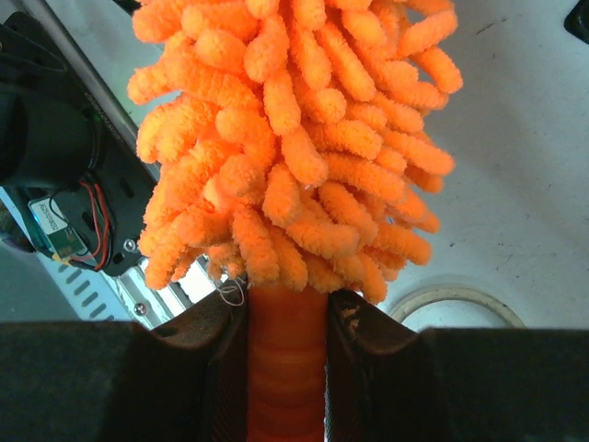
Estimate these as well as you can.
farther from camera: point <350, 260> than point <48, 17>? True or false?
False
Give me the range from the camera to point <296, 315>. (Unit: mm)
101
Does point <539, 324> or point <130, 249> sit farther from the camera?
point <130, 249>
